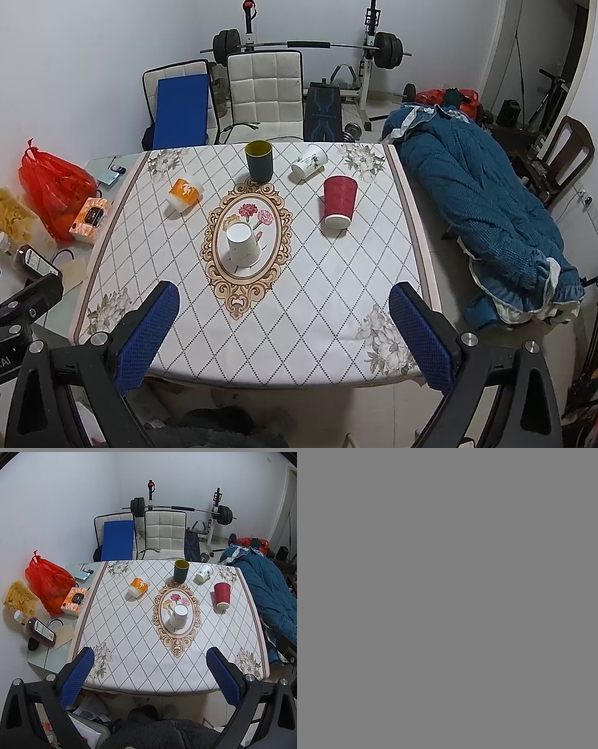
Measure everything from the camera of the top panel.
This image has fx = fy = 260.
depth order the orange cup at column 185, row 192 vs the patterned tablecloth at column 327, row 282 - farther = the orange cup
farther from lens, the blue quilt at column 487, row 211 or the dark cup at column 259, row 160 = the blue quilt
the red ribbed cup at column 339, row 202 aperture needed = 7.1 cm
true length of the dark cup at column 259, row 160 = 11.6 cm
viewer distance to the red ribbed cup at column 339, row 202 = 57.5 cm
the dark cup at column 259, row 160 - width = 6.5 cm
